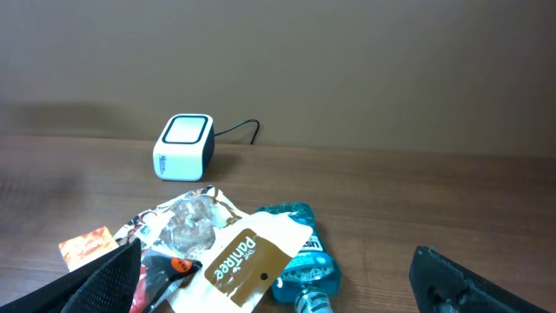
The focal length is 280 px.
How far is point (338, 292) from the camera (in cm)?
29.5
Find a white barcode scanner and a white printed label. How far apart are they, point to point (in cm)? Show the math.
White barcode scanner: at (184, 147), depth ≈ 48.4 cm
White printed label: at (311, 246), depth ≈ 30.3 cm
Offset across the image ≈ 22.5 cm
Depth offset = 48.4 - 30.3 = 18.1 cm
Total distance = √(offset across the image² + depth offset²) = √(22.5² + 18.1²) = 28.9 cm
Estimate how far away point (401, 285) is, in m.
0.30
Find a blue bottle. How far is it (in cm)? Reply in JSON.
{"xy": [307, 282], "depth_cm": 27.0}
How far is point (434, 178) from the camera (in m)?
0.50
